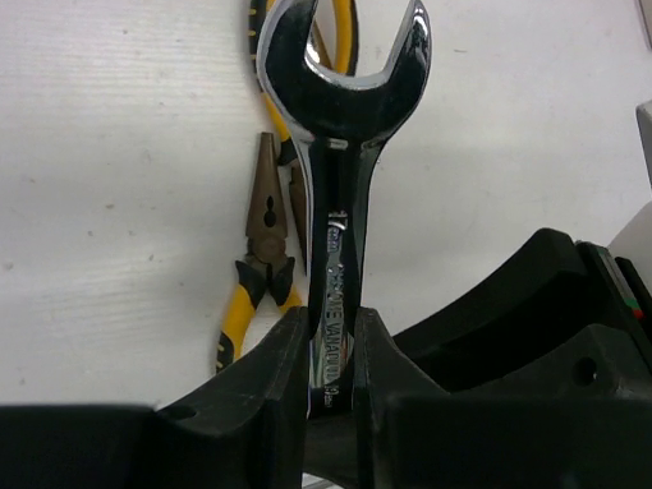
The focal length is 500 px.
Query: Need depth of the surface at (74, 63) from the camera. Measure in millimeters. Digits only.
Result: 225
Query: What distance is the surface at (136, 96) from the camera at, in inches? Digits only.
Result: 9.4
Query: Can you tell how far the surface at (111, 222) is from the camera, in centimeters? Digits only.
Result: 24.4
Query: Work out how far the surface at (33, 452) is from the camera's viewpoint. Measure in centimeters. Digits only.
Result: 3.3
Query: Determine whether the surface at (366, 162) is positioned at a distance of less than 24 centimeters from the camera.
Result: yes
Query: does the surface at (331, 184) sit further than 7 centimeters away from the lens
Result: yes
